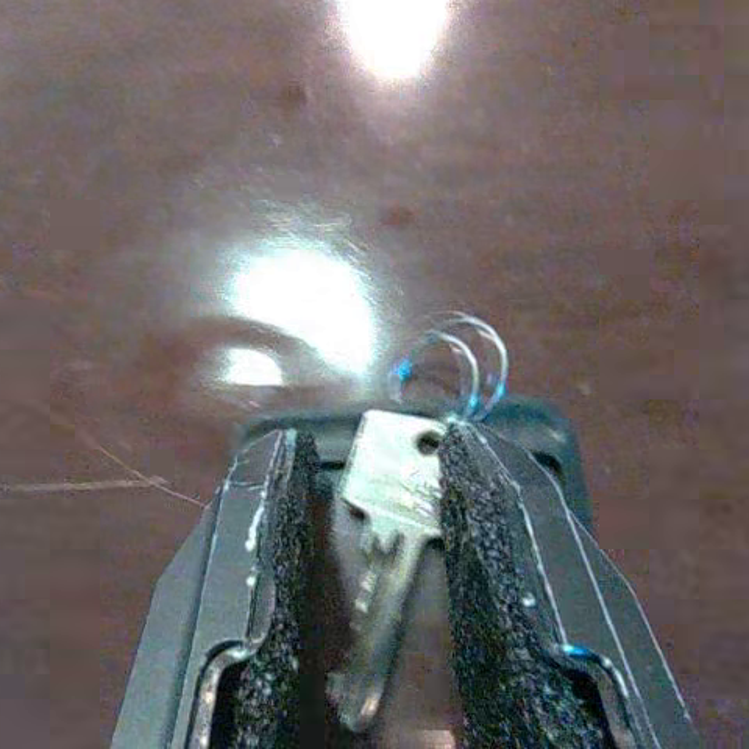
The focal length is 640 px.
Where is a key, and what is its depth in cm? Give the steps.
Location: (390, 475)
Opposite edges: (379, 704), (394, 414)
Apparent size = √((394 − 379)² + (704 − 414)²) = 290 px
True size ≈ 4.8 cm
Distance from the camera = focal length × true size ÷ apparent size = 640 × 4.8 ÷ 290 = 10.6 cm
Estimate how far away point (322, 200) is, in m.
0.148
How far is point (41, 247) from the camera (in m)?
0.154
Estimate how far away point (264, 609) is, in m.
0.065
